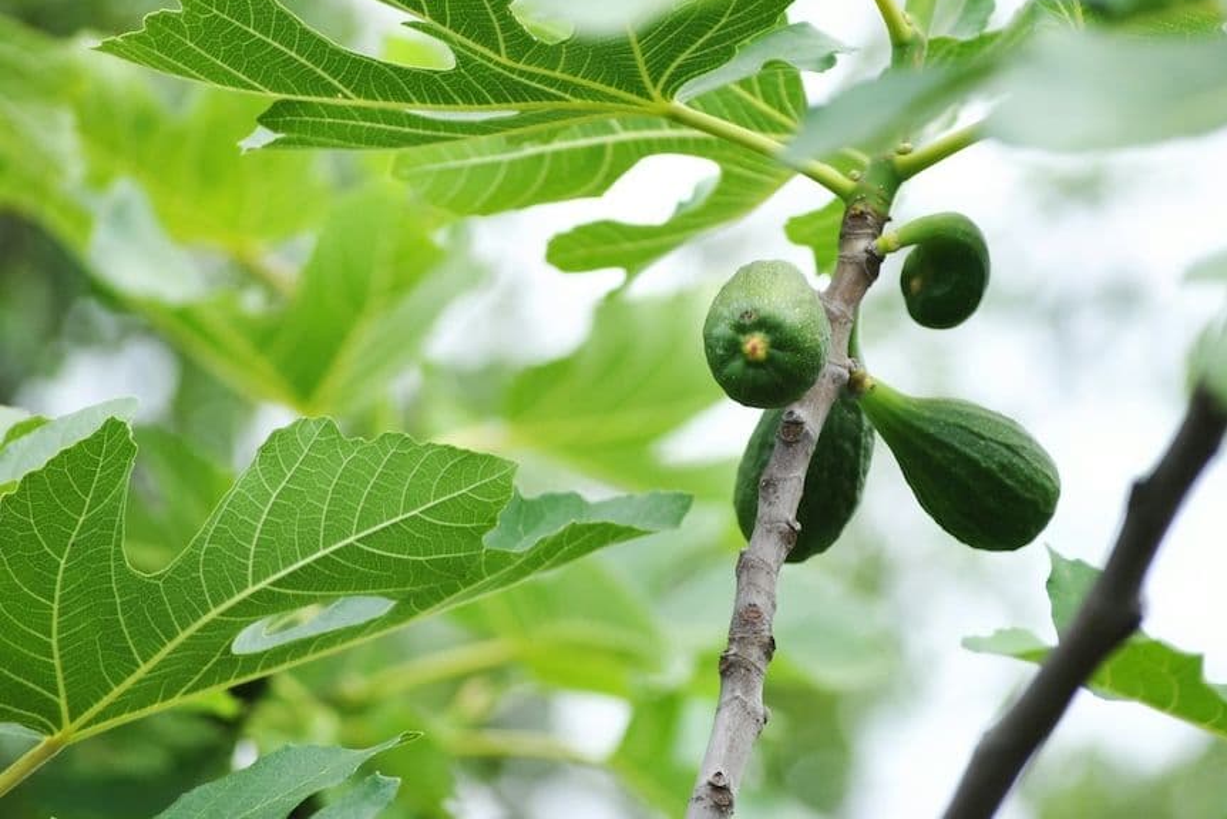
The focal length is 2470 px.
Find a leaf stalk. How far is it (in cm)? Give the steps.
Pixel: (760, 147)
Opposite edges: (665, 104), (854, 190)
Size in the image = √((854 - 665)² + (190 - 104)²) = 208 px
Actual size ≈ 4.9 cm
Depth = focal length × actual size / size in the image = 2470 × 4.9 / 208 = 58.2 cm
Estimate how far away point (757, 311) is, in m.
0.522
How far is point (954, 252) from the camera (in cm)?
57.3
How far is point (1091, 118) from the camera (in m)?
0.379
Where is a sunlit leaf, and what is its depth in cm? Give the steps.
Pixel: (450, 17)
Opposite edges: (101, 46), (766, 29)
Size in the image = √((766 - 101)² + (46 - 29)²) = 665 px
Actual size ≈ 15.3 cm
Depth = focal length × actual size / size in the image = 2470 × 15.3 / 665 = 56.8 cm
